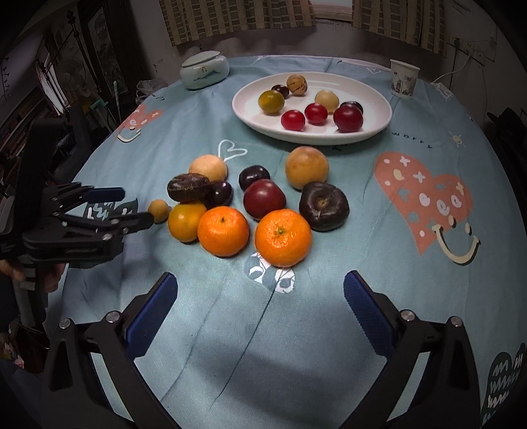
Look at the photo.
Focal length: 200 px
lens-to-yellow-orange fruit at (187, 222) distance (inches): 6.9
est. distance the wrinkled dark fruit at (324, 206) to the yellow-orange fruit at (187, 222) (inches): 4.8
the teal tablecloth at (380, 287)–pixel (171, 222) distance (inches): 7.7
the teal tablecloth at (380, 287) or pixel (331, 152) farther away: pixel (331, 152)
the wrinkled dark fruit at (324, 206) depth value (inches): 6.8
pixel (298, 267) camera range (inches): 6.6
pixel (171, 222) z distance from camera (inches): 7.0
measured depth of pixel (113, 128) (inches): 56.6
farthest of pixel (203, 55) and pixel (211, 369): pixel (203, 55)
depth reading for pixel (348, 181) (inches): 8.1
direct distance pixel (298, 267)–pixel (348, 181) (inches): 4.4
